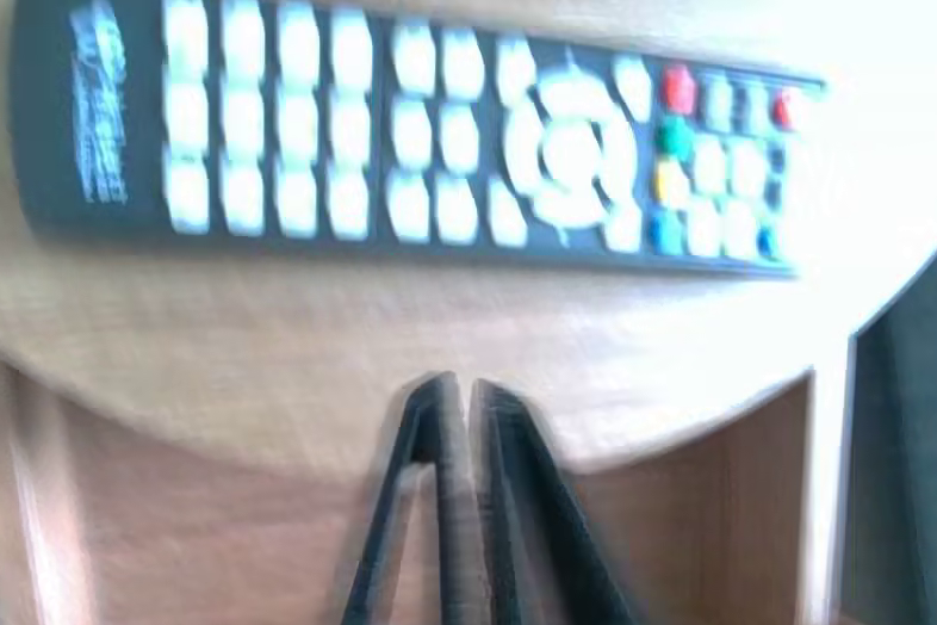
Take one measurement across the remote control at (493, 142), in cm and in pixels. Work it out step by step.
Actual size ~ 18.0 cm
Edges: (11, 100), (793, 169)
Size in the image = sqrt((793 - 11)**2 + (169 - 100)**2) = 785 px
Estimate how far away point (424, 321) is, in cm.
19.3
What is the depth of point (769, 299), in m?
0.220
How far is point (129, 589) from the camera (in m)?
0.287
